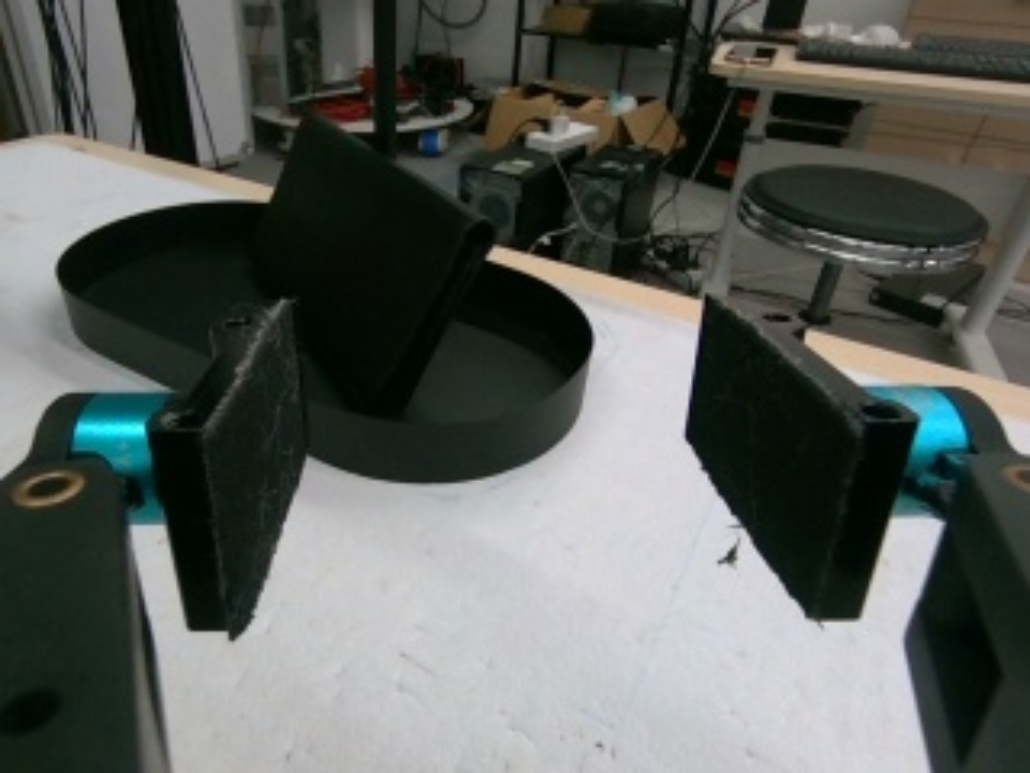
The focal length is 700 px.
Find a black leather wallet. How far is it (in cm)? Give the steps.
Location: (371, 246)
Edge pixels: (309, 348), (404, 169)
Size in pixels = √((404 - 309)² + (348 - 169)²) = 203 px
Actual size ≈ 9.9 cm
Distance = focal length · actual size / size in pixels = 700 · 9.9 / 203 = 34.1 cm
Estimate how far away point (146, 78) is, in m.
1.25
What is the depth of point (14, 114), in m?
1.56
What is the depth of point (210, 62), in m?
2.27
